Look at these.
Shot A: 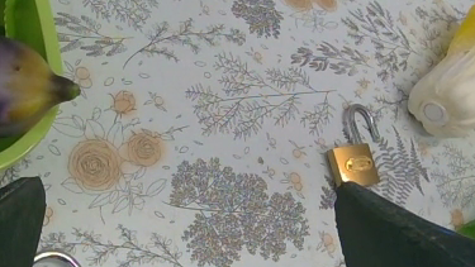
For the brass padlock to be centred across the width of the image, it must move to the left.
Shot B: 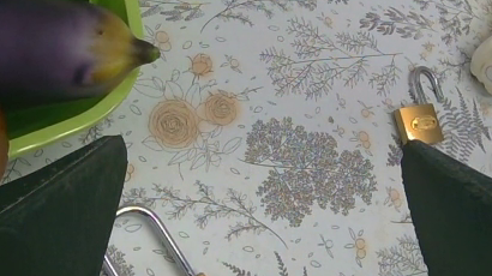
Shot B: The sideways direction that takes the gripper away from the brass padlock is left.
